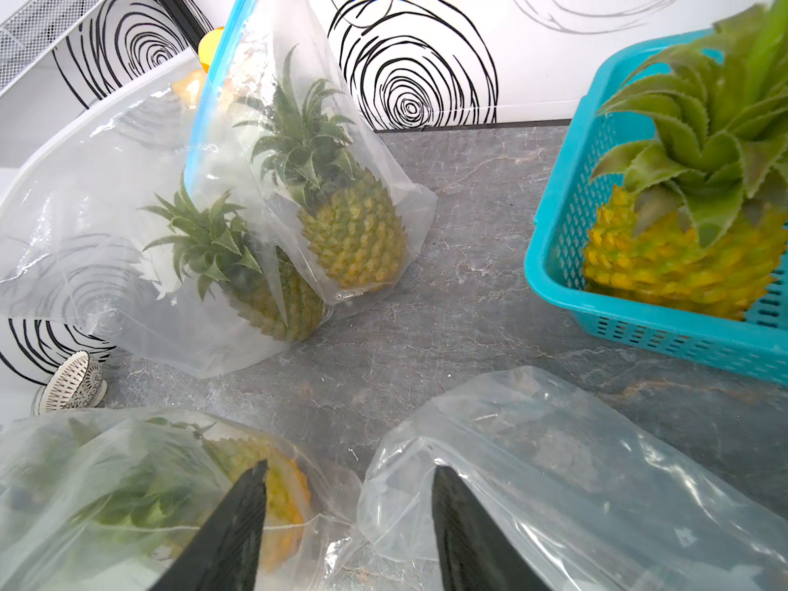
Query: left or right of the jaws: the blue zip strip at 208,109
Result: Left, as far as I can tell.
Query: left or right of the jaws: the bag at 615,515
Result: Right, as far as I can tell.
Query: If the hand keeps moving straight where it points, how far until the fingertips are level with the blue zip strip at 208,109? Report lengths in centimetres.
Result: 23.8 centimetres forward.
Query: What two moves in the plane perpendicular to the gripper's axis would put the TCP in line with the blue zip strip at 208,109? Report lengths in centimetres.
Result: The gripper should go 11.6 centimetres left and 9.3 centimetres up.
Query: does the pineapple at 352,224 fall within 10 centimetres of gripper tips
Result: Nope
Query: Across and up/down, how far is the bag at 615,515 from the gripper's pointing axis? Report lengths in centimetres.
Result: The sideways and vertical offset from the gripper's axis to the bag at 615,515 is 18.8 centimetres right and 14.7 centimetres down.
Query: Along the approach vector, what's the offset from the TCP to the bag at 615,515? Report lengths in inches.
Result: 3.2 inches along the approach axis.
